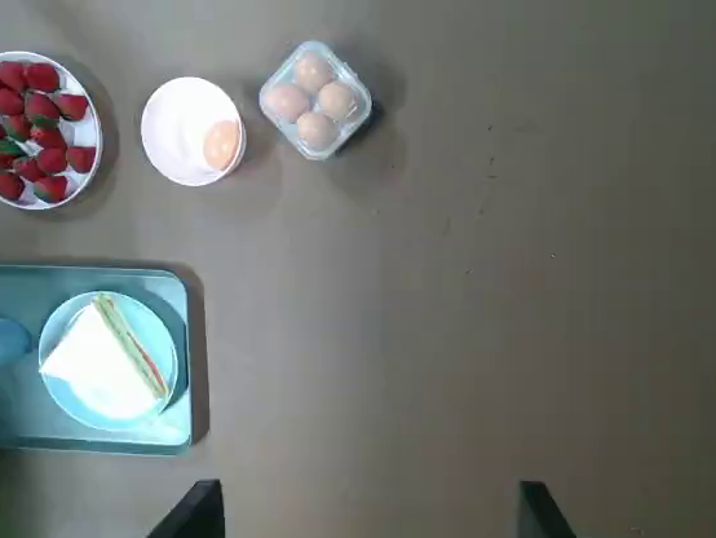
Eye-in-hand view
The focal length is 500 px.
the sandwich @ x=100, y=358 how wide
Round it.
5 in

I need the actual distance from the plate @ x=149, y=329 to the tray @ x=26, y=419, not the on-screen one. Round it.
9 in

Along the viewing direction, how far away is the tray @ x=26, y=419? Round it.
27 in

What's the distance to the sandwich @ x=100, y=358 from the camera position? Round it.
24 in

